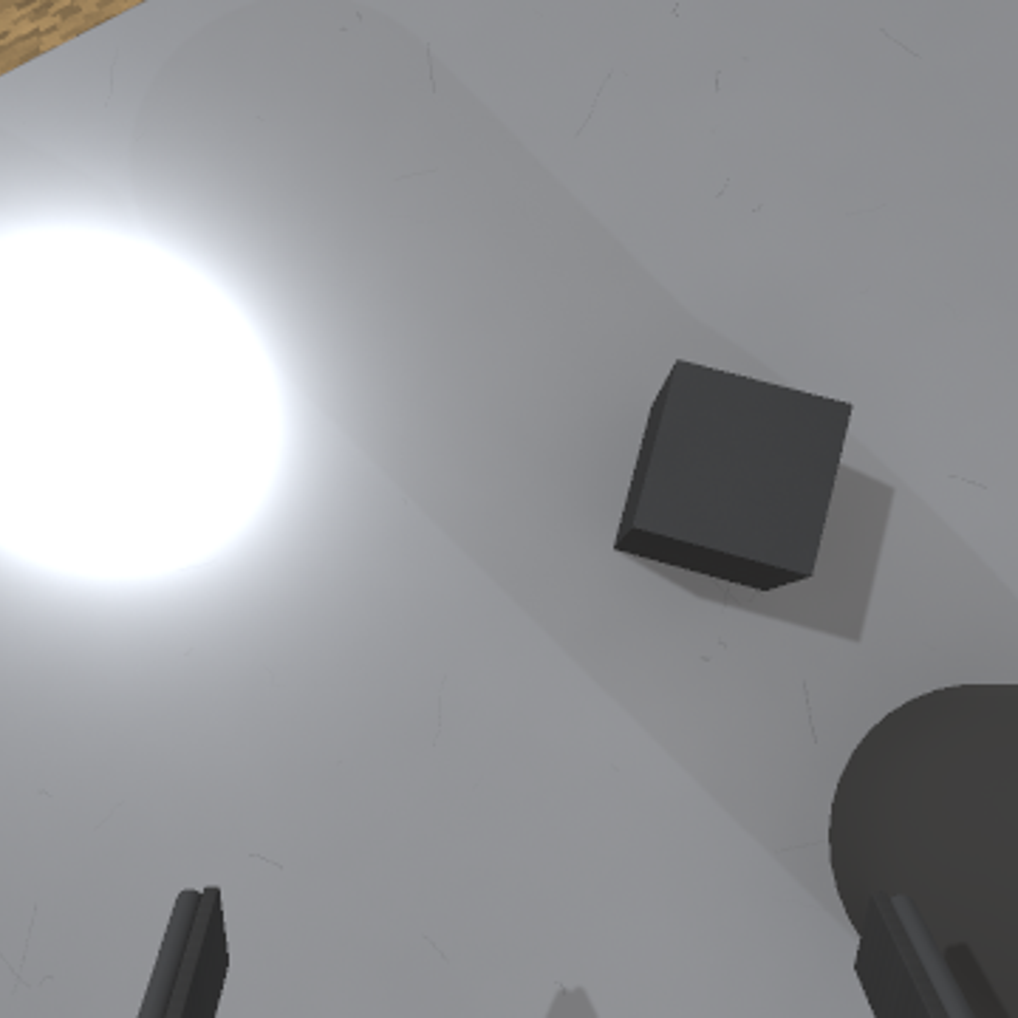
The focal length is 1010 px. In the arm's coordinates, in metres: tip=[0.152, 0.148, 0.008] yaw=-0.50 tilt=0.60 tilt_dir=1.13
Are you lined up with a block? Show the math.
Block: pixel (733, 479)
Going straight down, the gripper lands at: (524, 819)
Offset right in the image ~ 0.040 m
Offset up in the image ~ 0.070 m
Image right, in the arm's axes = (cos(yaw), sin(yaw)) = (cos(-0.50), sin(-0.50)) = (0.878, -0.479)
Image up, in the arm's axes = (-sin(yaw), cos(yaw)) = (0.479, 0.878)
Move = offset right * image right + offset up * image up = 0.040 * (0.878, -0.479) + 0.070 * (0.479, 0.878) = (0.069, 0.042) m
Target = tip + move = (0.152, 0.148) + (0.069, 0.042) = (0.221, 0.190) m
Distance to move = sqrt(0.069**2 + 0.042**2) = 0.081 m
Lined up (within 0.02 m)? 0.081 >= 0.02, so no
